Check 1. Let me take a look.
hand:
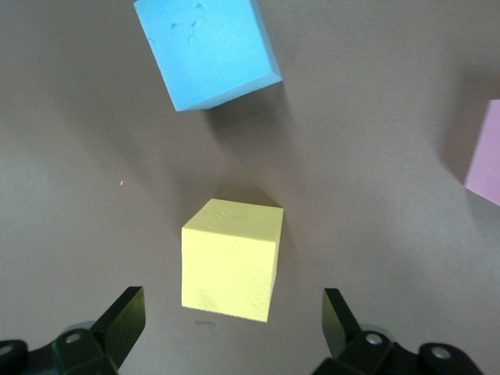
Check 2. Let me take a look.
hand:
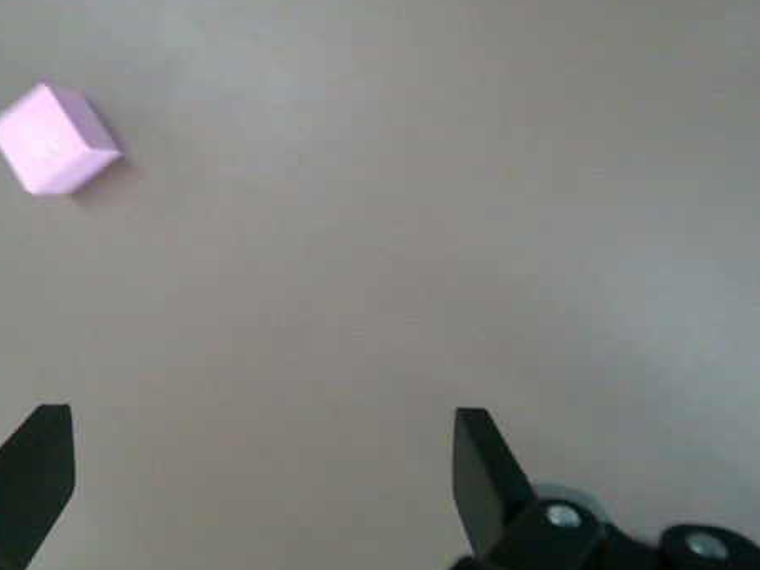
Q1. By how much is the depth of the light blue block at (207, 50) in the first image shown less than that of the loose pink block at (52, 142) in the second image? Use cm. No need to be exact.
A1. 33

